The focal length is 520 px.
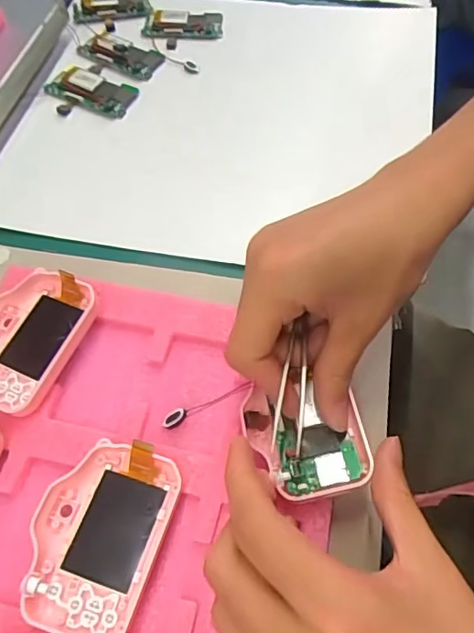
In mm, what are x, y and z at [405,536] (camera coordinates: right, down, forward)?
(75, 97, 234)

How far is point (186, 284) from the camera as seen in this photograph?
361 mm

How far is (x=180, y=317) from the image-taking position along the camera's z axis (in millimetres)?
328

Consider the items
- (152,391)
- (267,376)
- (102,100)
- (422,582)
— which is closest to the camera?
(422,582)

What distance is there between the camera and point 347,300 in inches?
10.09

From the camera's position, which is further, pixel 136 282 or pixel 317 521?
pixel 136 282

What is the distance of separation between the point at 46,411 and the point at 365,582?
192 mm

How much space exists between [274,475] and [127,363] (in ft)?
0.373

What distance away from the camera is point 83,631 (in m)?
0.249

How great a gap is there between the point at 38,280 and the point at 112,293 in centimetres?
4.5

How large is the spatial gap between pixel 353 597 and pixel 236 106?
0.401 metres

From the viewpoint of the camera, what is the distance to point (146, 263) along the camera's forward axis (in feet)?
1.194

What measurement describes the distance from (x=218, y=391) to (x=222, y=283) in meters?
0.079

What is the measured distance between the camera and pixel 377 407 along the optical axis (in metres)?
0.322

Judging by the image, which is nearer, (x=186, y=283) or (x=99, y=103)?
(x=186, y=283)

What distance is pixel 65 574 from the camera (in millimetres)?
262

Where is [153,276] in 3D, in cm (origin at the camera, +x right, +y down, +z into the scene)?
(-5.7, -2.8, 36.4)

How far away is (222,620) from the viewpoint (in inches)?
8.79

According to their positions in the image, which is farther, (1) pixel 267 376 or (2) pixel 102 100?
(2) pixel 102 100

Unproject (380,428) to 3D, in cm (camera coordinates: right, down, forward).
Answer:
(8.8, 6.8, 32.1)

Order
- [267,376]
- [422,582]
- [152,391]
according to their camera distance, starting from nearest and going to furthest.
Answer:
[422,582], [267,376], [152,391]

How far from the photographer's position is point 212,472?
0.935ft

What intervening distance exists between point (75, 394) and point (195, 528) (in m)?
0.105
